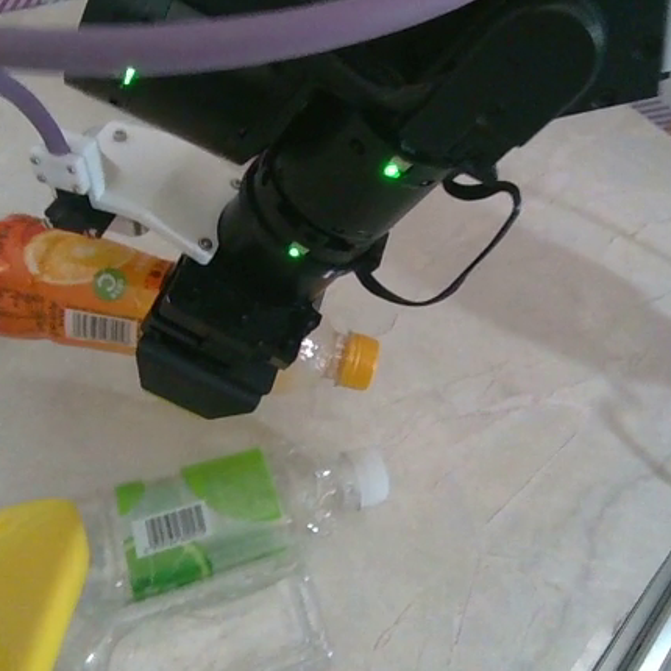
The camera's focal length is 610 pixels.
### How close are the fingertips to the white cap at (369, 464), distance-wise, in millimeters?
My estimate: 258 mm.

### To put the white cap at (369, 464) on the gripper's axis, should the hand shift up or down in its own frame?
Go down.

